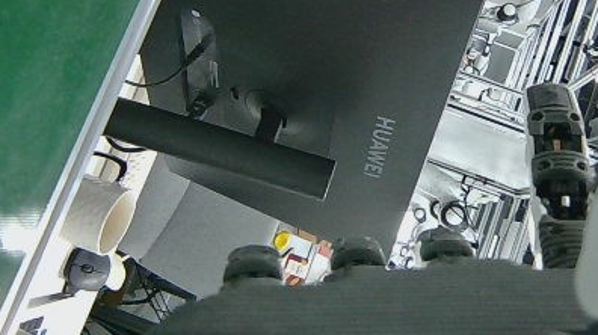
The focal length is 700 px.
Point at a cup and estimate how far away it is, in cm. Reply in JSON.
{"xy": [97, 222], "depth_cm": 81.2}
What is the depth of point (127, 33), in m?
0.27
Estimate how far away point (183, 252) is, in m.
1.70
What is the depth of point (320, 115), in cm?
68.7
